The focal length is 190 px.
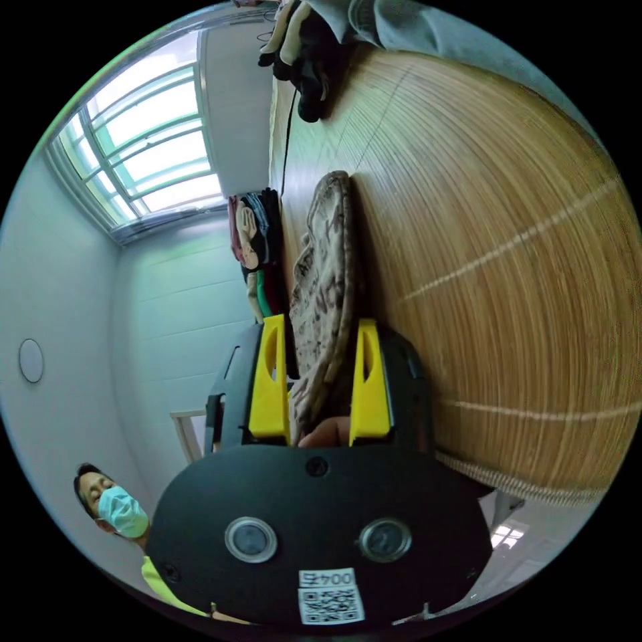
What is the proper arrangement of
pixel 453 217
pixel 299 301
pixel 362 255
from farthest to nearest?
pixel 299 301
pixel 362 255
pixel 453 217

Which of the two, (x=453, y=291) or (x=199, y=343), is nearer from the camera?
(x=453, y=291)

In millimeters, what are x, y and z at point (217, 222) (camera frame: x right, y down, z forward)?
(-1867, -1835, 2659)

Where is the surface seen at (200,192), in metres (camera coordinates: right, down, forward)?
(-2.067, -2.249, 2.237)

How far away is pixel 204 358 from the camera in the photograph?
93.62 inches

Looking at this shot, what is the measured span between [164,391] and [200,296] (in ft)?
5.125

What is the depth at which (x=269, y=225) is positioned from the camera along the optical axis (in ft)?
3.288

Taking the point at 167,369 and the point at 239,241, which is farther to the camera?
the point at 167,369

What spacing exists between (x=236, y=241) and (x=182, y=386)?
7.876 ft

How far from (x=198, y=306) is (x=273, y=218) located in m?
2.177

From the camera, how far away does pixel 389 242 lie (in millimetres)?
155

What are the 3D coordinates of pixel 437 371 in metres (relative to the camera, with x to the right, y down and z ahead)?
(0.084, 0.032, 0.121)

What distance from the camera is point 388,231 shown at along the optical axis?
15.3 cm

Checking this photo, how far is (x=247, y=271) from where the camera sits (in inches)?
52.91

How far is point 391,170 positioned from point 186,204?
3760 mm

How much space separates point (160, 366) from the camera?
2153 millimetres

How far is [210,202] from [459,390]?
12.134 feet

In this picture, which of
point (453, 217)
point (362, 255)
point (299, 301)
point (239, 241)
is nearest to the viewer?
point (453, 217)

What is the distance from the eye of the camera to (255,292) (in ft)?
4.287

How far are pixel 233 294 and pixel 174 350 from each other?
1250mm

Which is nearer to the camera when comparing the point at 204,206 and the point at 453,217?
the point at 453,217

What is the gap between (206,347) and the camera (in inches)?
94.72

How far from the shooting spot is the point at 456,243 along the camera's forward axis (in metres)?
0.091
